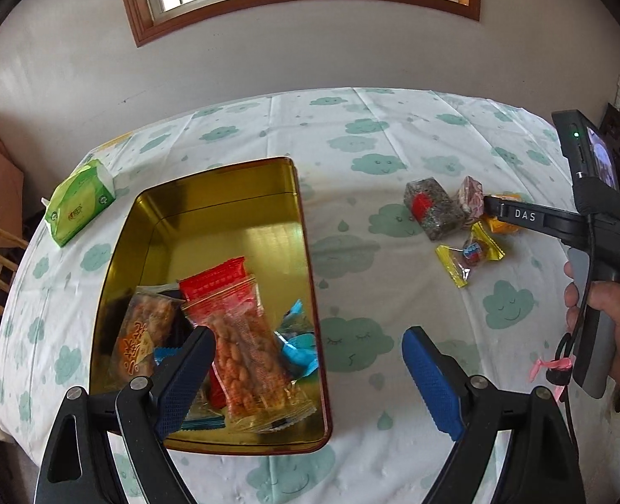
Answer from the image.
What's the range from the camera to the red peanut packet near (243, 351) in centimeters?
Answer:
15.0 centimeters
what's the real distance the yellow-wrapped candy near (470, 254) to the red peanut packet near (243, 351)
Use centimeters.
Answer:
19.3 centimeters
Of the two, the surface at (298, 55) and the yellow-wrapped candy near (470, 254), which one is farther back?
Answer:
the surface at (298, 55)
Tell me the distance from the viewpoint to the surface at (322, 58). Use centimeters.
Answer:
87.5 centimeters
Guess how far the surface at (116, 221) is from the lens. Use centimeters.
Answer:
28.7 centimeters
How far off is the surface at (494, 239) from whoever took this picture in centimeters?
Answer:
22.0 centimeters
In this photo, does the surface at (255, 147) lie less than 58 centimeters from the point the shot was taken from?
Answer:
yes
